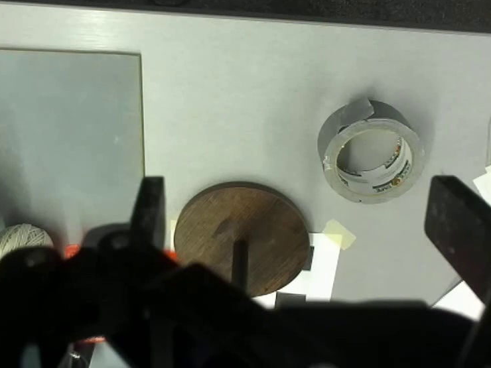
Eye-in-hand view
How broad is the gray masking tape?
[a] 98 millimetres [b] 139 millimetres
[a] 98 millimetres
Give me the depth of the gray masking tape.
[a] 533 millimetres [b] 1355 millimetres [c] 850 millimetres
[a] 533 millimetres
